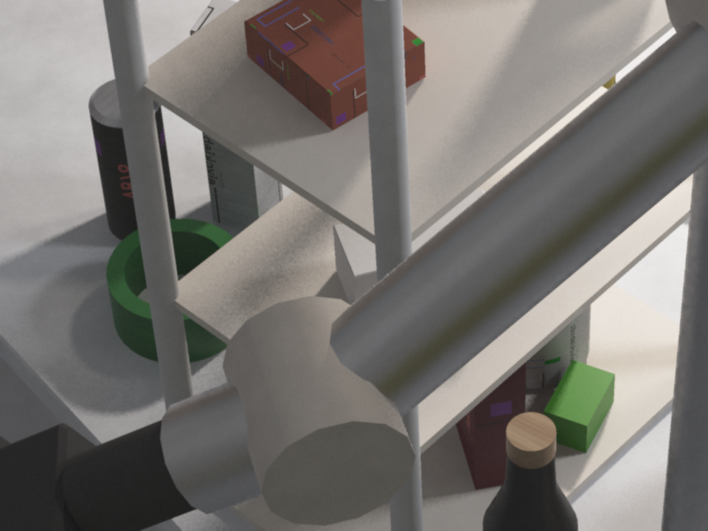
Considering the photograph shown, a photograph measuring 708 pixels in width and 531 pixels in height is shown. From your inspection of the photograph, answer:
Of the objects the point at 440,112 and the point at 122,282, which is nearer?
the point at 440,112

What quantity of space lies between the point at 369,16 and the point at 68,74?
85.6 centimetres

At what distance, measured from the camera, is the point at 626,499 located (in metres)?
1.80

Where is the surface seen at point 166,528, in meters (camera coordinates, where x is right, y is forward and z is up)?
(-0.133, 1.816, -0.186)

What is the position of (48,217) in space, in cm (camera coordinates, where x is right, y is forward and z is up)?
(-23.9, 200.6, 3.7)

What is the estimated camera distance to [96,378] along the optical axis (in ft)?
6.21

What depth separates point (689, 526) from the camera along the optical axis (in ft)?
4.73

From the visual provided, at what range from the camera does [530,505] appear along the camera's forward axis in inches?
61.92

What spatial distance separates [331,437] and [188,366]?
1.930 feet

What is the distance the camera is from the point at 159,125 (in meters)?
1.91

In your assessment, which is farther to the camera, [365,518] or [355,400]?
[365,518]

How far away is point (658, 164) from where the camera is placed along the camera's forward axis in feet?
3.85

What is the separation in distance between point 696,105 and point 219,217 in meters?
0.86

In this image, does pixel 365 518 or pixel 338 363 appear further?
pixel 365 518

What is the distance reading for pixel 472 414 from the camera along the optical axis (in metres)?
1.75

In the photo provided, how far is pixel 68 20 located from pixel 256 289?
563mm

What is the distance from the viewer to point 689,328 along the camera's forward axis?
1.33 m
